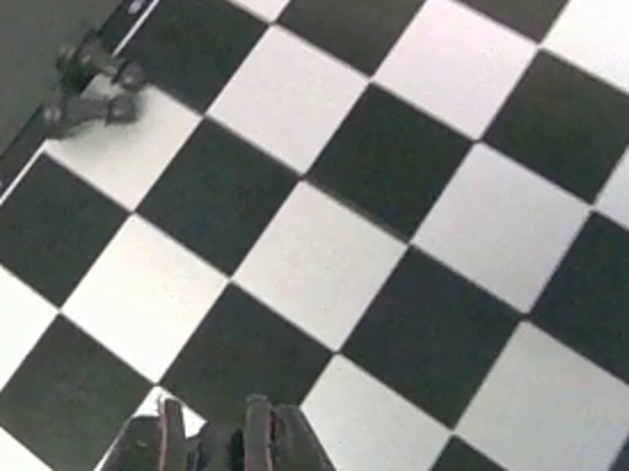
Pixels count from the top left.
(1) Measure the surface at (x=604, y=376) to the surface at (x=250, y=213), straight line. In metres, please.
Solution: approx 0.091 m
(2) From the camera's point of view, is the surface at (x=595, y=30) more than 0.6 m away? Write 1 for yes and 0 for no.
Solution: 0
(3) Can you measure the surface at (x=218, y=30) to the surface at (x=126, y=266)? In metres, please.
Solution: Roughly 0.069 m in a straight line.
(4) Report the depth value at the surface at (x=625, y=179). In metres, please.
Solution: It's roughly 0.230 m from the lens.
